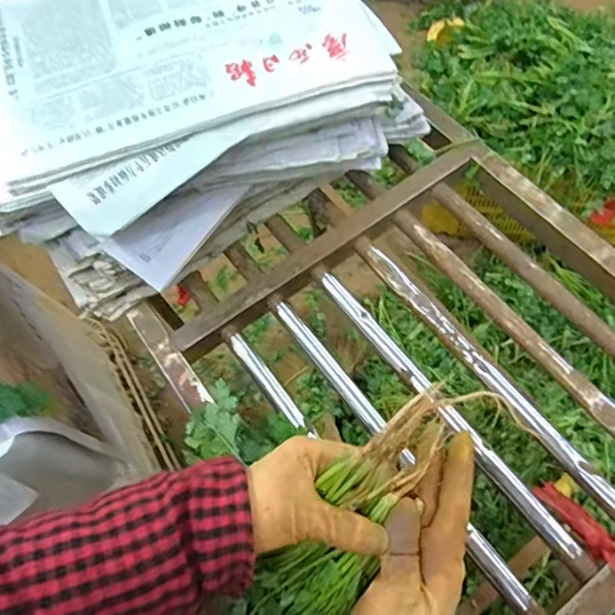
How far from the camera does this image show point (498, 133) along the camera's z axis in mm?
1225

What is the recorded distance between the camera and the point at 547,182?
1188 mm

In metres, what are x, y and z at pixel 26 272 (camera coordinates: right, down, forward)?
(-0.865, -0.107, 1.692)

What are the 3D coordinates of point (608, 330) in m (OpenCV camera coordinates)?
(0.303, 0.023, 0.516)

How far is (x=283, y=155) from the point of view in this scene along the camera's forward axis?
1.851ft

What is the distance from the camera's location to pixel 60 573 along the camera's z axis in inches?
12.21

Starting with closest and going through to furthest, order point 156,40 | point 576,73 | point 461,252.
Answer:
point 156,40 → point 576,73 → point 461,252

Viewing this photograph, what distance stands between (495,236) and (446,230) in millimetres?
1024

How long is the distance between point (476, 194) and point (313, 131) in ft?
3.068

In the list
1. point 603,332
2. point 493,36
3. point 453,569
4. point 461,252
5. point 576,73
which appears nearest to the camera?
point 453,569

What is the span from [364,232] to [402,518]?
34.1 centimetres

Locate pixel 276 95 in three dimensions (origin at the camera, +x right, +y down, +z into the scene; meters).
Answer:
(-0.030, -0.211, 0.538)

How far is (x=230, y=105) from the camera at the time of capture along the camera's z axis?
53.5 cm

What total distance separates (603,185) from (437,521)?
3.448 feet

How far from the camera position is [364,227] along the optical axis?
60.3 cm

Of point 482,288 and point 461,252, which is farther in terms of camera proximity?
point 461,252

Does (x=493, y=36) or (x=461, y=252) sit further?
(x=461, y=252)

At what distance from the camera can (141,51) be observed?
1.871 ft

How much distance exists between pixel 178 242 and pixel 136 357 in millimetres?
1045

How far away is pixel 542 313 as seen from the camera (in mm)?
1367

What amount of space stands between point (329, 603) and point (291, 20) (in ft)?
1.861

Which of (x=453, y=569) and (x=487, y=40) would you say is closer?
(x=453, y=569)

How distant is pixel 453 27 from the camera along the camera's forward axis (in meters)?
1.410
